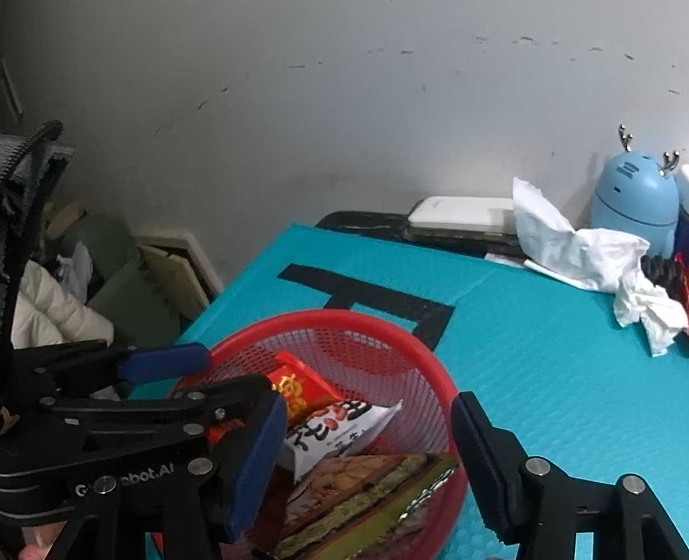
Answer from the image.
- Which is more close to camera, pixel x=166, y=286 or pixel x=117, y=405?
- pixel x=117, y=405
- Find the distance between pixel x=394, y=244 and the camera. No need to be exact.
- 35 centimetres
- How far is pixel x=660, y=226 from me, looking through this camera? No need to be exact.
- 19 centimetres
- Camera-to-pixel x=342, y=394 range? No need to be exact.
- 23 centimetres
